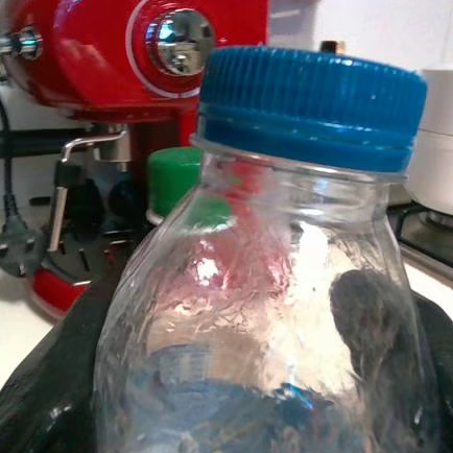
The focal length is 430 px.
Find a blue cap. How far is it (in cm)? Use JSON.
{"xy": [330, 110], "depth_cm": 5.8}
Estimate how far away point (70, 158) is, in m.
0.325
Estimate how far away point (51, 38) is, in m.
0.269
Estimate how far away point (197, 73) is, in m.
0.301
